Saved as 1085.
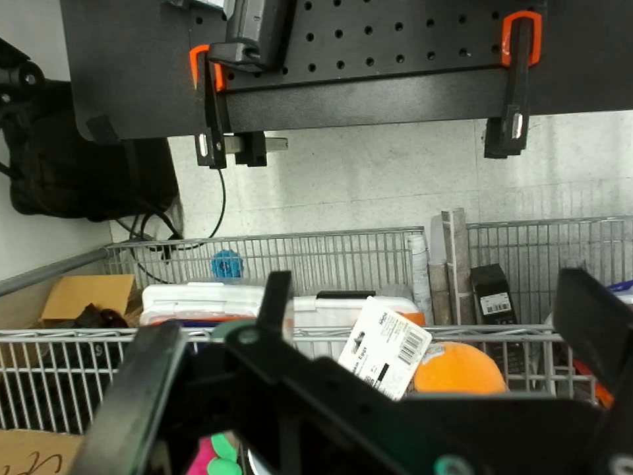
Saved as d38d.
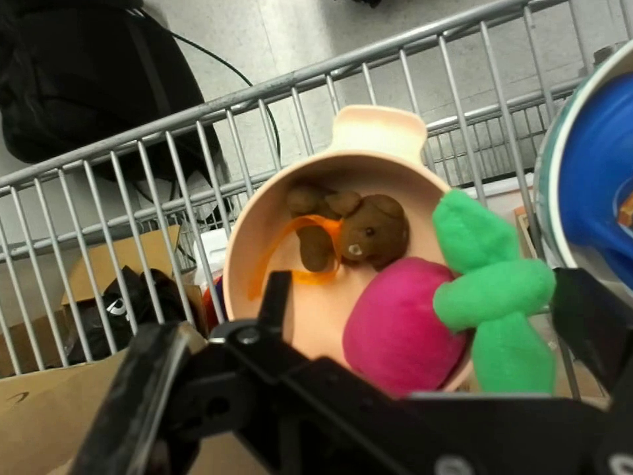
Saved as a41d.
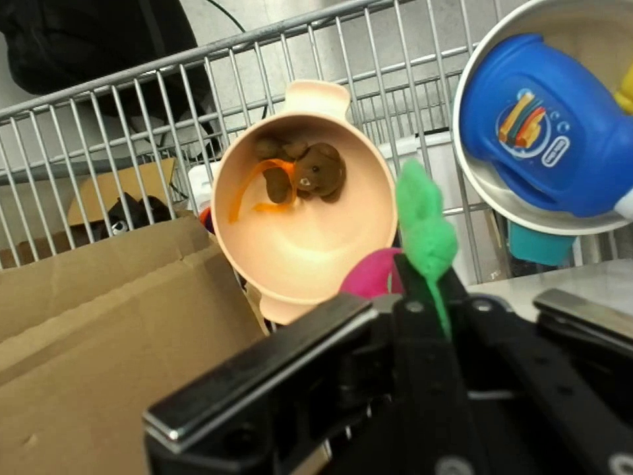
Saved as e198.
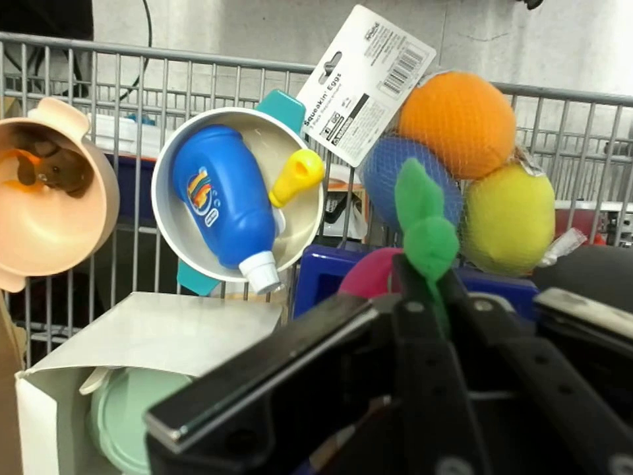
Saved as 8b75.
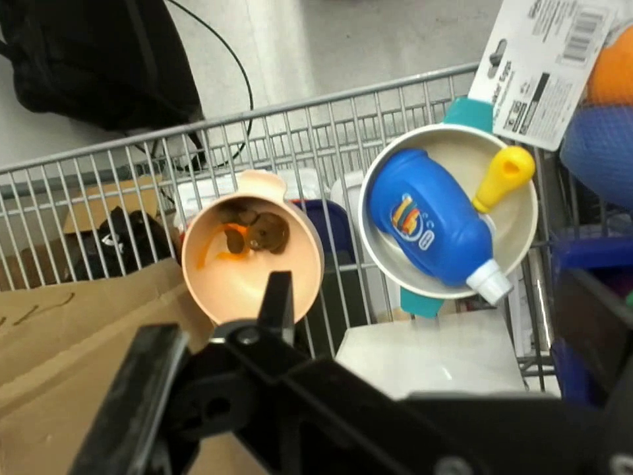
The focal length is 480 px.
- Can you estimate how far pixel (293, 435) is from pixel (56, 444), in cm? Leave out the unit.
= 28.6
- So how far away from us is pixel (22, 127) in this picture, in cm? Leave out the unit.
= 90.9
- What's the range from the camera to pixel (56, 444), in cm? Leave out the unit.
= 31.6
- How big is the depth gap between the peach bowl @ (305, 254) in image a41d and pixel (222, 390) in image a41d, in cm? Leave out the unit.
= 25.0
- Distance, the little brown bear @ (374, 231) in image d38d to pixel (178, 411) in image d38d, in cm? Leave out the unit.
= 12.7
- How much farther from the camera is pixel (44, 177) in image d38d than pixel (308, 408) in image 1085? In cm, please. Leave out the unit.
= 23.7
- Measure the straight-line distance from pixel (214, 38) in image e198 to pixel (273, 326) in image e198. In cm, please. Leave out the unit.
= 89.5
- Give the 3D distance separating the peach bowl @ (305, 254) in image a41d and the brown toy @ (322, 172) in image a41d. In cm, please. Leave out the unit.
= 6.5
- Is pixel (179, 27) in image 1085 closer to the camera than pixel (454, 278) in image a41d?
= Nope
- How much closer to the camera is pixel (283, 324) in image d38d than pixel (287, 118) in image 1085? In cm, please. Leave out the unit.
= 32.1
